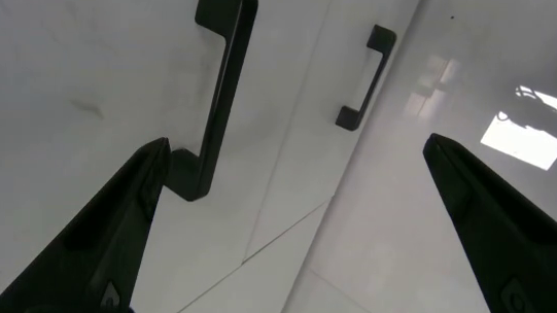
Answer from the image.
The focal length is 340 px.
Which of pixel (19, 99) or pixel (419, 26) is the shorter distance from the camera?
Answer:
pixel (19, 99)
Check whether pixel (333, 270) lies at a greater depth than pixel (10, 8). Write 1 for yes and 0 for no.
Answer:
1
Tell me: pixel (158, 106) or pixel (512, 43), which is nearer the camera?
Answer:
pixel (158, 106)
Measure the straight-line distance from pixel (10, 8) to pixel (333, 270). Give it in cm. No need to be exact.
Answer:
61
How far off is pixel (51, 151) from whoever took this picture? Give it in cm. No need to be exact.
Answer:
10
